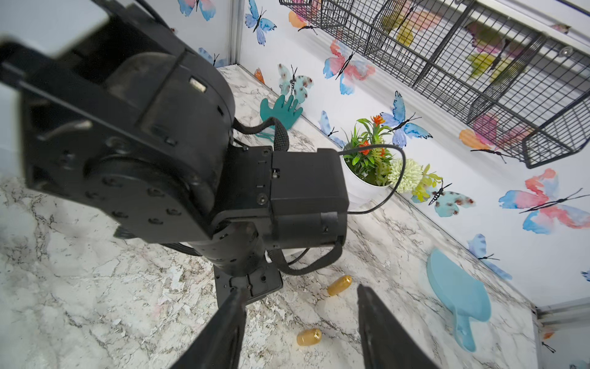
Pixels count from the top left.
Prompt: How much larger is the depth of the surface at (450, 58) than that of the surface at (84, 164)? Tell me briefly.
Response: I'd say 35.2 cm.

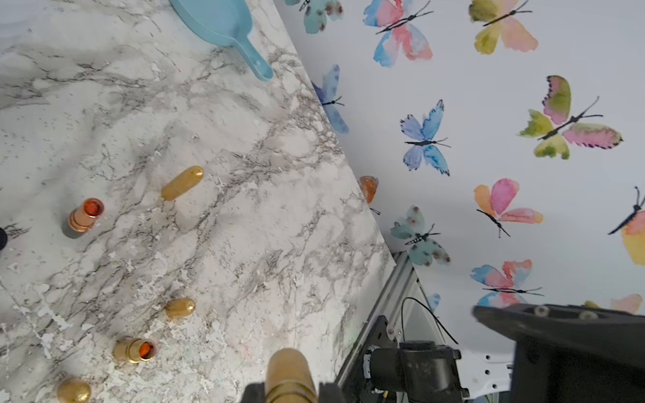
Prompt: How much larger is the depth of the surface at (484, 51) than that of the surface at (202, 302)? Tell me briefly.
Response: I'd say 24.4 cm.

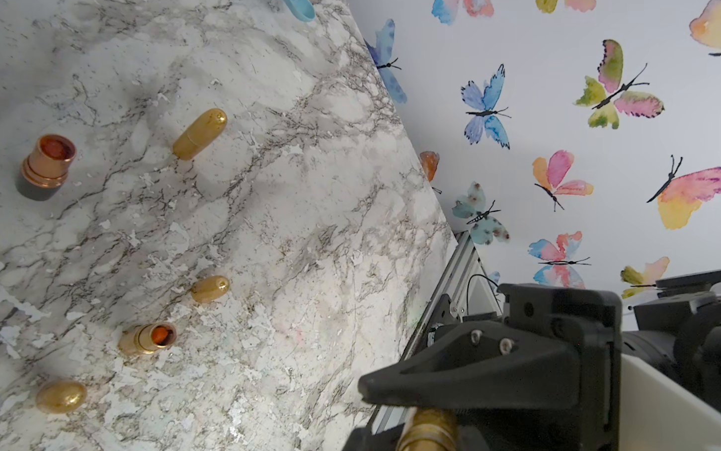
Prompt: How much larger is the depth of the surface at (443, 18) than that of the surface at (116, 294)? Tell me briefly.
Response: I'd say 33.8 cm.

